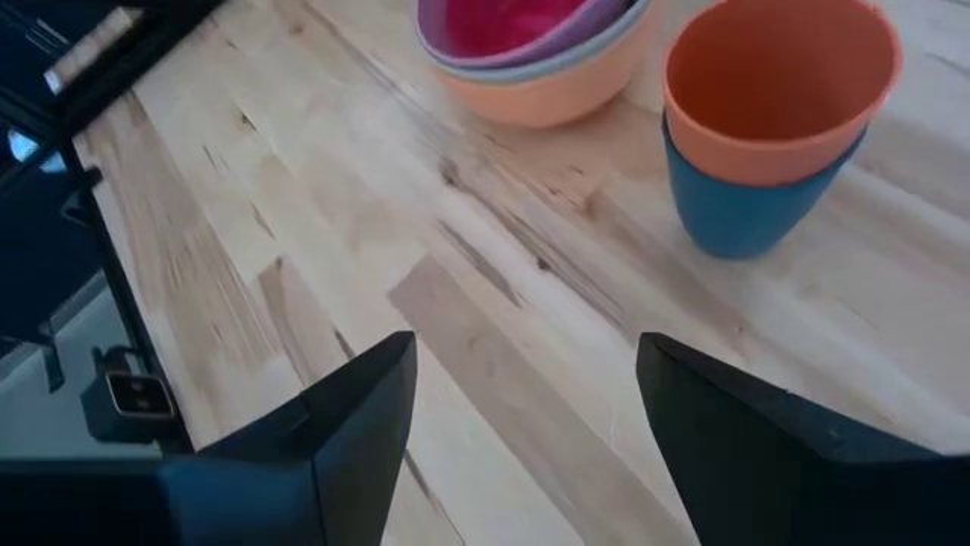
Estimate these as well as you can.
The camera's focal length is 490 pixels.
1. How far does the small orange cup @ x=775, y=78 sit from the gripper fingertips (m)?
0.205 meters
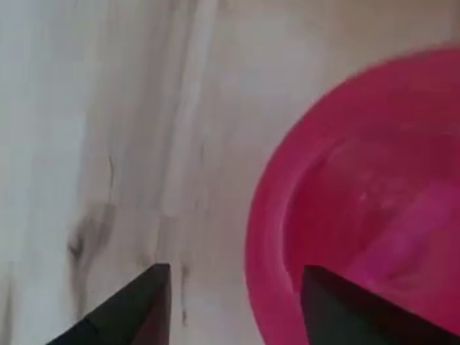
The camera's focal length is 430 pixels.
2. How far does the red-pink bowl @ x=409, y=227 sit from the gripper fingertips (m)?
0.079 meters
